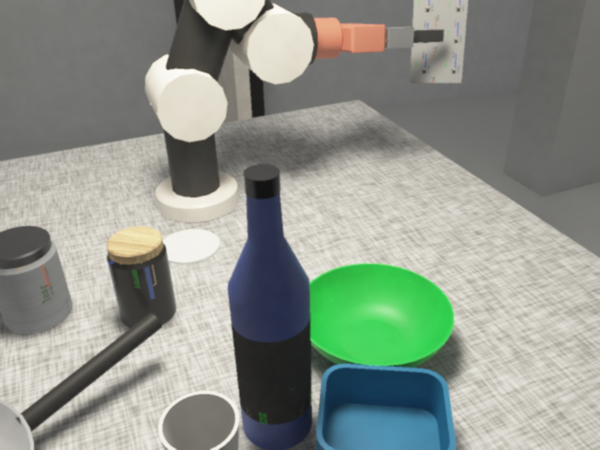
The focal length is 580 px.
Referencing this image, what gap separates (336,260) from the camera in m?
0.888

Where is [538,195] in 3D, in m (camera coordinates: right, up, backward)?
(0.955, 0.118, -2.333)

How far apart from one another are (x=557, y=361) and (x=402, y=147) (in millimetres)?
632

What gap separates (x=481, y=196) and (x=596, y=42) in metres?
1.353

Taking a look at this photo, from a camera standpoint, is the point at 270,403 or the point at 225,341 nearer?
the point at 270,403

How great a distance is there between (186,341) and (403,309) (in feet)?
0.932

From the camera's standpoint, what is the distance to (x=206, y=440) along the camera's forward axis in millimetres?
545

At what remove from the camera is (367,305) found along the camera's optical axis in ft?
2.553

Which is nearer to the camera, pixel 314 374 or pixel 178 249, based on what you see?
pixel 314 374

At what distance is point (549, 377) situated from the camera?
67.8cm

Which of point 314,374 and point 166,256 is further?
point 166,256

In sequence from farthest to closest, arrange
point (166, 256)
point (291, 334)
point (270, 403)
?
1. point (166, 256)
2. point (270, 403)
3. point (291, 334)

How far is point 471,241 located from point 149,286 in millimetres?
502

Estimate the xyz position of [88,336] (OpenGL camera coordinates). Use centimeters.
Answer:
(-27.4, -14.4, -75.5)

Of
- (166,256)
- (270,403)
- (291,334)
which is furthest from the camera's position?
(166,256)

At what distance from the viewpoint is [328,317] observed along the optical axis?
0.755 metres

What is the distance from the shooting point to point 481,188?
42.11 inches

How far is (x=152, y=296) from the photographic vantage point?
28.83 inches

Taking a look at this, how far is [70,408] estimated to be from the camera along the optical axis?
2.147 feet

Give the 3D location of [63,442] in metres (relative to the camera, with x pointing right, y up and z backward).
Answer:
(-0.250, -0.229, -0.616)

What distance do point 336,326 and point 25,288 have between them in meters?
0.389

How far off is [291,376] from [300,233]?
42.2 centimetres

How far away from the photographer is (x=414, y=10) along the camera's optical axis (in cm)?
103.5
